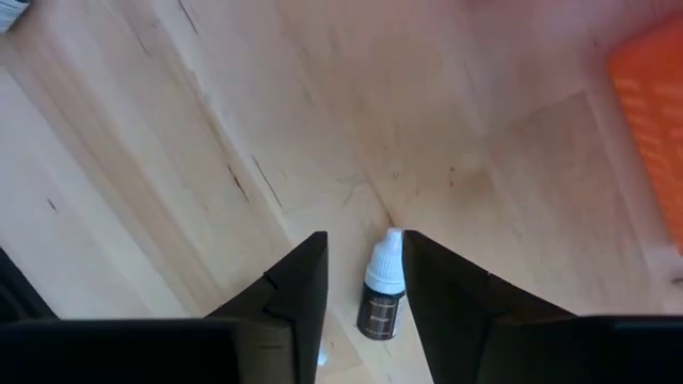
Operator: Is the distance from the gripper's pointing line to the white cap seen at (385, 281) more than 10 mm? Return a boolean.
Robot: true
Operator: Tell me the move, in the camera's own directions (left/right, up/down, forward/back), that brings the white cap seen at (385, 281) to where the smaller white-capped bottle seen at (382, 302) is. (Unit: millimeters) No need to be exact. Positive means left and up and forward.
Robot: (1, -9, 2)
